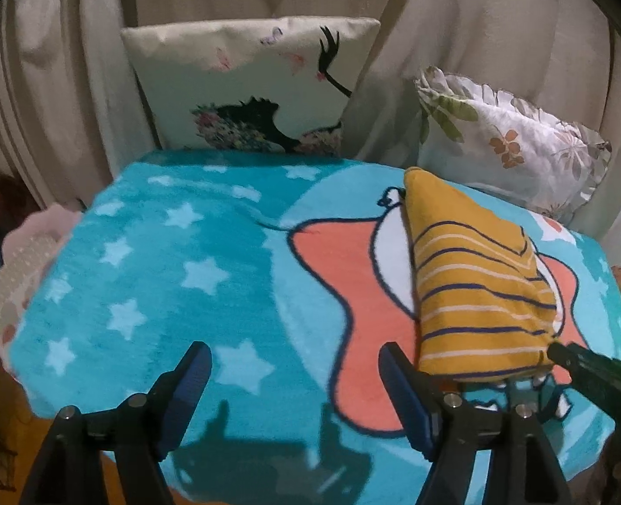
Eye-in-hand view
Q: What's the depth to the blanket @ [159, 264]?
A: 0.296 m or so.
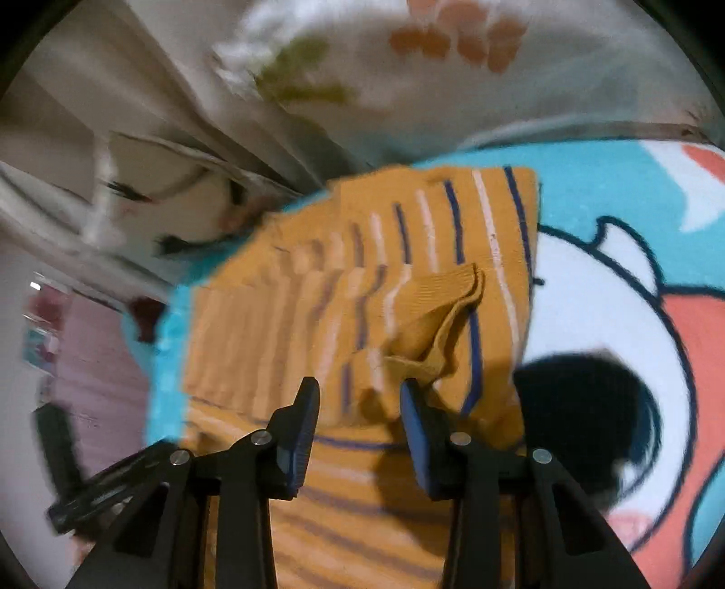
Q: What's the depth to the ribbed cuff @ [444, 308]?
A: 0.136 m or so.
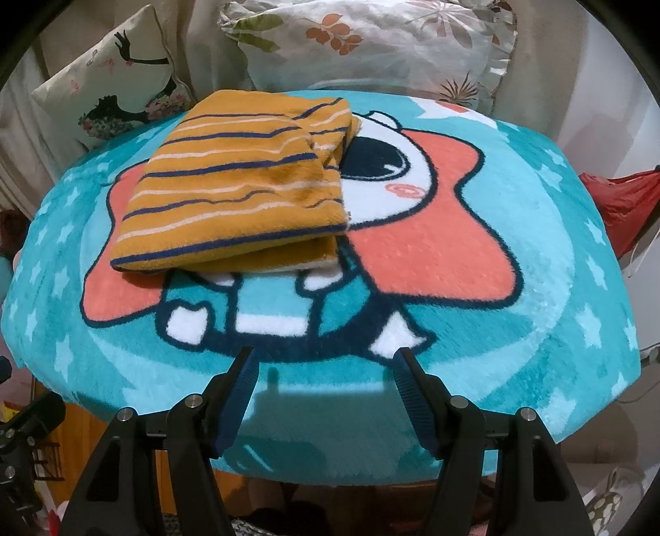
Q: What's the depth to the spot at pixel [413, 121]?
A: 0.291 m or so.
